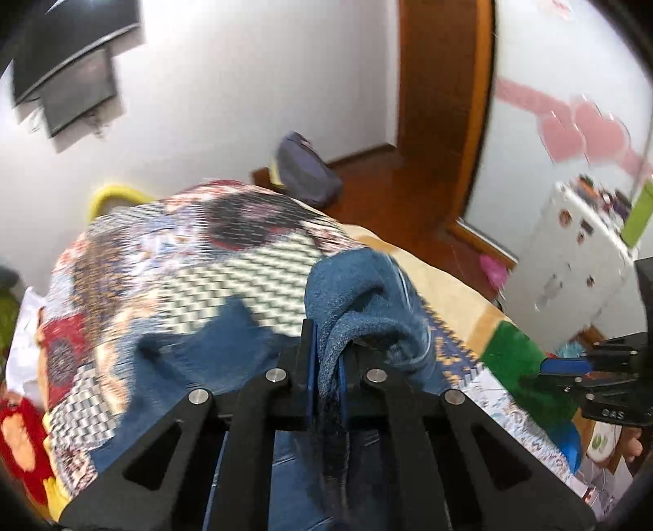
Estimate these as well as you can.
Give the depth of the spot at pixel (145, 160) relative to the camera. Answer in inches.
38.4in

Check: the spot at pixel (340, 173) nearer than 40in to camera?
No

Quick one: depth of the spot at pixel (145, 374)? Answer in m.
0.212m

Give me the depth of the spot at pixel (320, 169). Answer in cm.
142.7cm

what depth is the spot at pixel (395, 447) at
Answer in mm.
49mm

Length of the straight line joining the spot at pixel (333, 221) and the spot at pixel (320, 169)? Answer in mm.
1057mm

